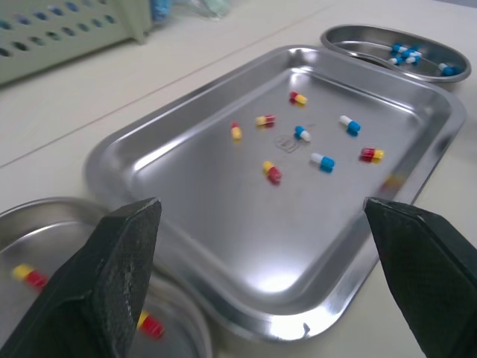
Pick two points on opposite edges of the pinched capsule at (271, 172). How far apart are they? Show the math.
True size ≈ 2.1 cm
Edge pixels: (263, 163), (280, 182)
Size in pixels = sqrt((280 - 263)^2 + (182 - 163)^2) = 25 px
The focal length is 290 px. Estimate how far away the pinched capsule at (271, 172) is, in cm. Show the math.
Distance from the camera = focal length * true size / size in pixels = 290 * 2.1 / 25 = 24.4 cm
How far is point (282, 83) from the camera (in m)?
0.343
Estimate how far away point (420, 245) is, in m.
0.072
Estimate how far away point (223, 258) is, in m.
0.184
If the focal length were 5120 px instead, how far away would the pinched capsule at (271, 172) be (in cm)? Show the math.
Distance from the camera = focal length * true size / size in pixels = 5120 * 2.1 / 25 = 430.1 cm
